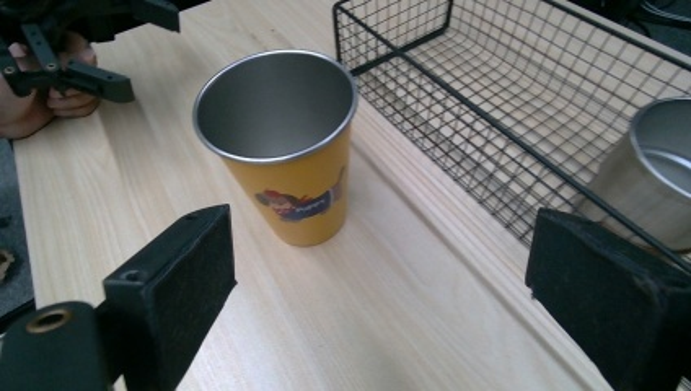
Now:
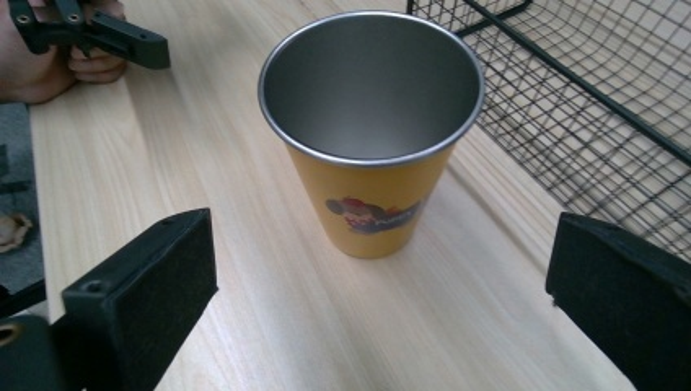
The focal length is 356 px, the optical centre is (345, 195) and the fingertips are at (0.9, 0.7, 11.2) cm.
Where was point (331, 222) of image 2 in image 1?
[267, 215]
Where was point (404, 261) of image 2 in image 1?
[337, 246]
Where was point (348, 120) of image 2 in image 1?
[269, 130]
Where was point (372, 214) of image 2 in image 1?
[290, 202]
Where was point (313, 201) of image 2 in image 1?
[251, 199]
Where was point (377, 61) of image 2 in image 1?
[290, 86]
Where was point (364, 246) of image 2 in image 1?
[297, 234]
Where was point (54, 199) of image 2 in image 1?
[38, 217]
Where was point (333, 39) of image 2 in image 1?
[251, 73]
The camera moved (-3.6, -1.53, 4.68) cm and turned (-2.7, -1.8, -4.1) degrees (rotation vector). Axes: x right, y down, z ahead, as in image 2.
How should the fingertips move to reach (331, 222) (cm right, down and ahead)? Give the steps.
In image 1: (267, 215)
Lens distortion: small
Corrected for the turn = (267, 215) rotated by (2.7, 1.8, 4.1) degrees = (278, 193)
Shift in x = 278 - 331 = -53 px
Pixels from centre = 278 - 345 = -67 px
Depth = (focal length × move right - pixels from centre × move ahead) / shift = (356 × (-3.6) - (-67) × 4.68) / (-53) = (-1281.6 - (-313.56)) / (-53) = -968.04 / (-53) = 18.3 cm
Right of the camera = (x - centre x) × depth / focal length = (331 - 345) × 18.3 / 356 = -0.7 cm
Down from the camera = (y - centre y) × depth / focal length = (222 - 195) × 18.3 / 356 = 1.4 cm
Offset = (right, down, depth) - fingertips = (-0.7, 1.4, 18.3) - (0.9, 0.7, 11.2) = (-1.6, 0.7, 7.1) cm
Would the fingertips close on that exact spot? no
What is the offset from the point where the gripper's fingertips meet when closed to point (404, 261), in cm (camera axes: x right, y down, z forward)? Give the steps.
In image 1: (337, 246)
Lens distortion: small
Corrected for the turn = (337, 246) rotated by (2.7, 1.8, 4.1) degrees = (345, 229)
Shift in x = 345 - 404 = -59 px
Pixels from centre = 345 - 345 = 0 px
Depth = (focal length × move right - pixels from centre × move ahead) / shift = (356 × (-3.6) - 0 × 4.68) / (-59) = (-1281.6 - 0) / (-59) = -1281.6 / (-59) = 21.7 cm
Right of the camera = (x - centre x) × depth / focal length = (404 - 345) × 21.7 / 356 = 3.6 cm
Down from the camera = (y - centre y) × depth / focal length = (261 - 195) × 21.7 / 356 = 4.0 cm
Offset = (right, down, depth) - fingertips = (3.6, 4.0, 21.7) - (0.9, 0.7, 11.2) = (2.7, 3.3, 10.5) cm
Would the fingertips close on that exact spot? no
